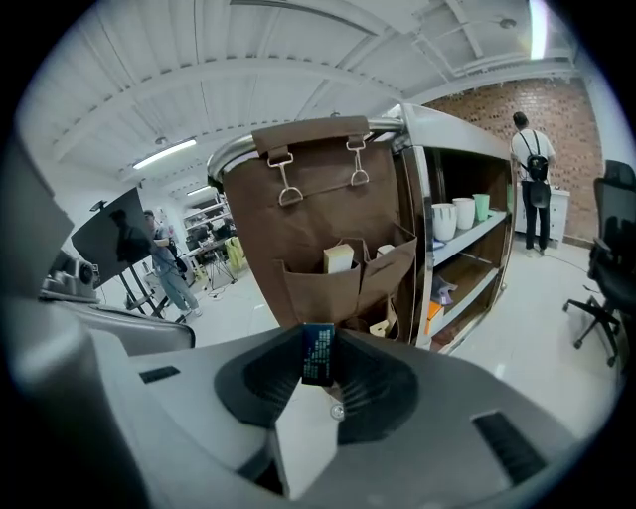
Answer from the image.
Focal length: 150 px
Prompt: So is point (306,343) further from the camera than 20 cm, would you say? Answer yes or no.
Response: No.

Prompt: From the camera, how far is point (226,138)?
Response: 240.8 cm.

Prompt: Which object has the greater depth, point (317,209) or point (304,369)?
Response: Point (317,209).

